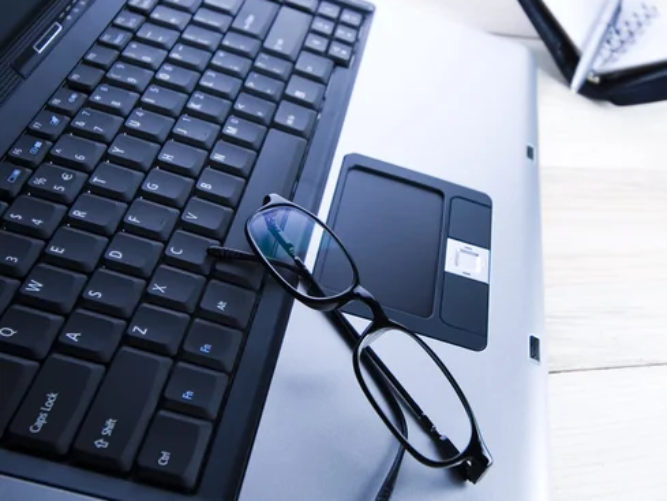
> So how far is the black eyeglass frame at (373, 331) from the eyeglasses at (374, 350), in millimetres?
Straight line: 13 mm.
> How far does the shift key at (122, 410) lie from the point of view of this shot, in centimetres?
The depth is 37.8 cm.
